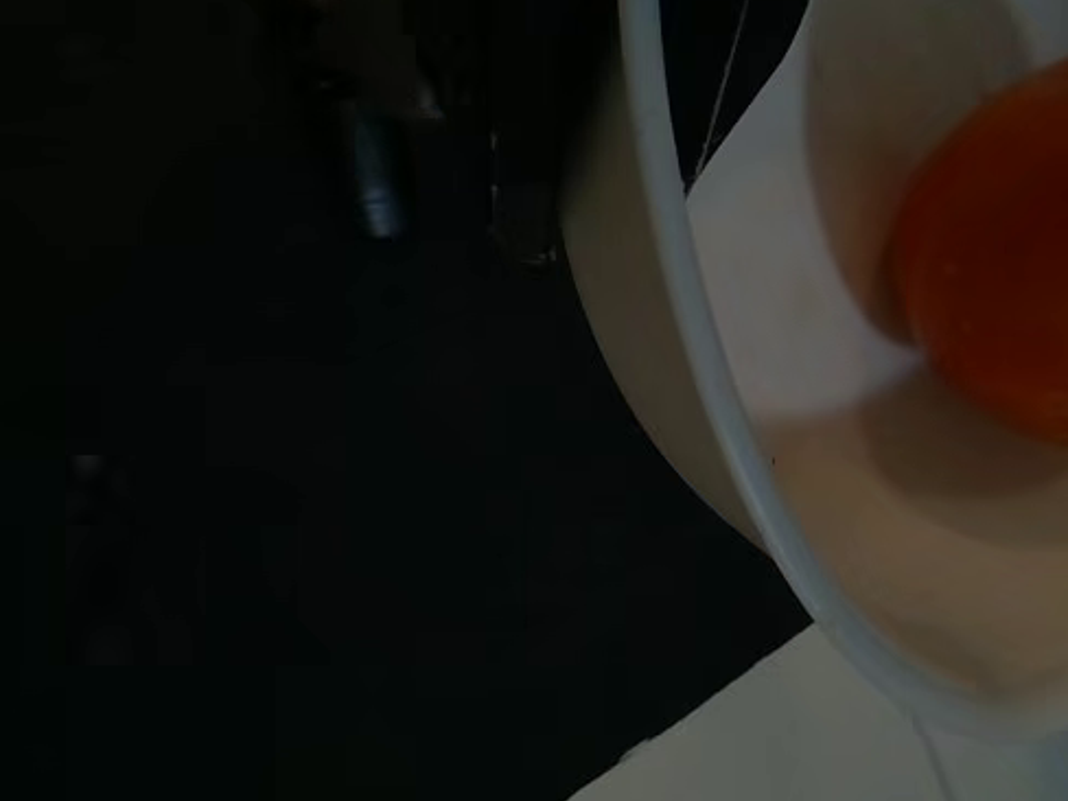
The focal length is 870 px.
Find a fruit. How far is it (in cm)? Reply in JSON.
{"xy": [1058, 263], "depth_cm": 11.0}
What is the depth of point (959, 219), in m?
0.123
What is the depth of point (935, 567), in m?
0.116
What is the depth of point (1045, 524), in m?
0.122
